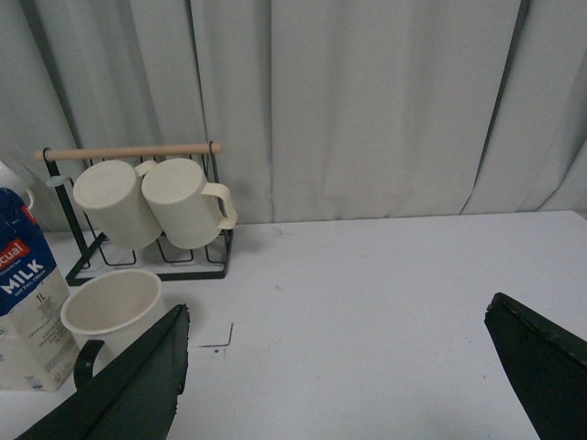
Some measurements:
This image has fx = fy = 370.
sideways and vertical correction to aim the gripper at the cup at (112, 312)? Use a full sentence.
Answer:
The gripper is lined up with the cup at (112, 312) once it moves 0.215 m to the left and 0.224 m down.
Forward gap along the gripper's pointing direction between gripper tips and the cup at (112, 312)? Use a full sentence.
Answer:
The axial distance from the jaws to the cup at (112, 312) is 0.231 m.
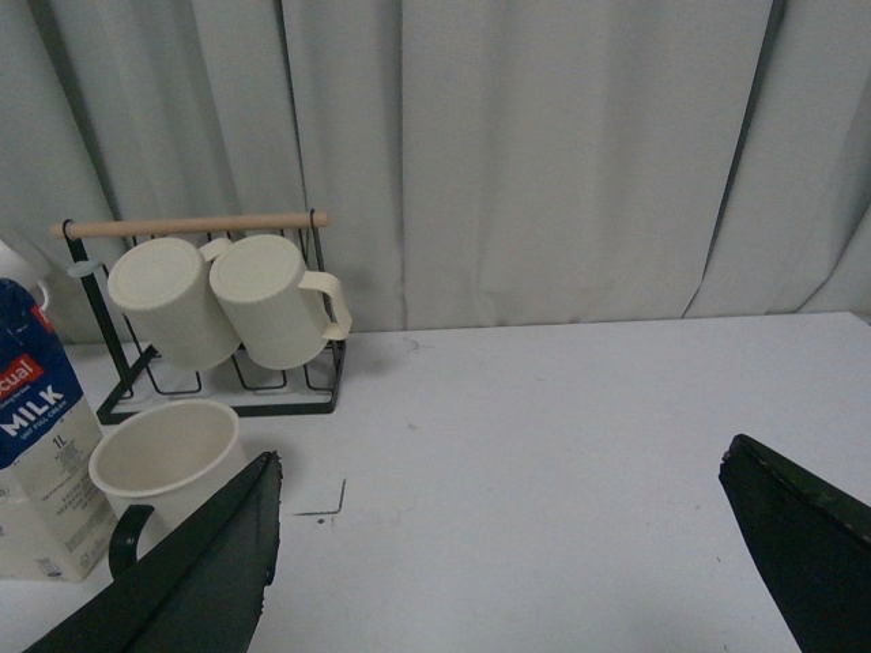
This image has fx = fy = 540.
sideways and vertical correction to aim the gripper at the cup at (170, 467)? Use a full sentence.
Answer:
The gripper is lined up with the cup at (170, 467) once it moves 0.214 m to the left and 0.229 m down.
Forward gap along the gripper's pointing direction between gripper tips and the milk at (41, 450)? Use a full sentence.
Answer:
The axial distance from the jaws to the milk at (41, 450) is 0.177 m.
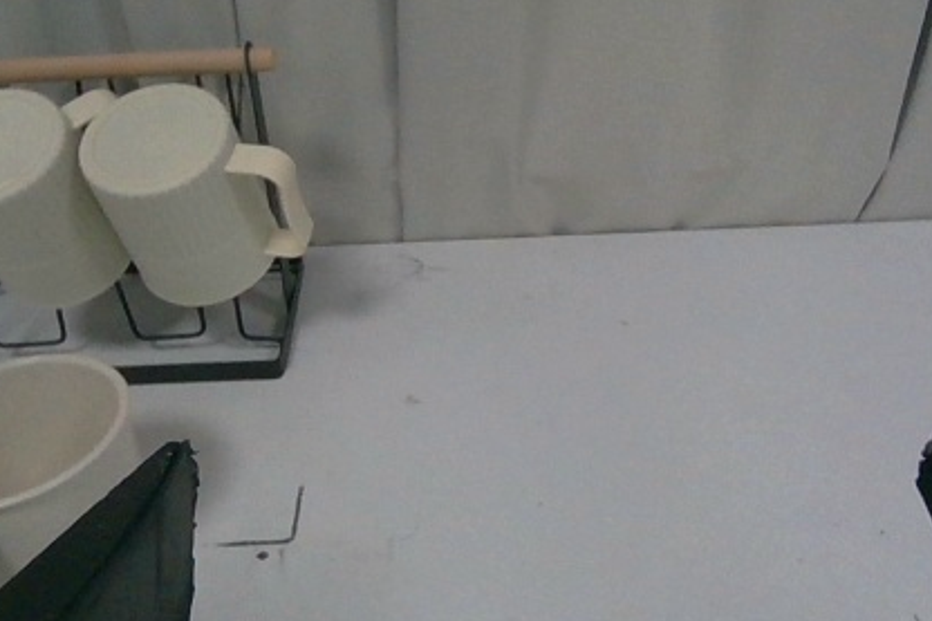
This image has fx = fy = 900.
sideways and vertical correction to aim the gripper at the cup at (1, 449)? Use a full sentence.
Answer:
The gripper is lined up with the cup at (1, 449) once it moves 0.216 m to the left and 0.215 m down.
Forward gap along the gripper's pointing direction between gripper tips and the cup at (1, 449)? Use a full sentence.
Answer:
The axial distance from the jaws to the cup at (1, 449) is 0.229 m.
